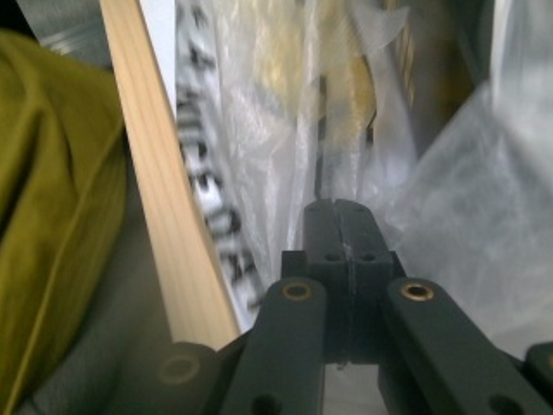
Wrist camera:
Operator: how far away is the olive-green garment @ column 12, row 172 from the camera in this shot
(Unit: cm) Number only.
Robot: 21.3
